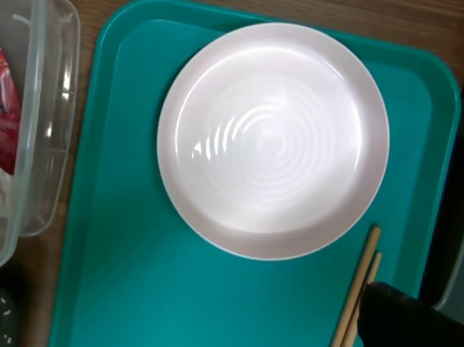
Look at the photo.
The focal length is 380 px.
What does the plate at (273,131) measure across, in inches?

about 7.4 inches

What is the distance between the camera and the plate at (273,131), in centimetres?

about 31.6 centimetres

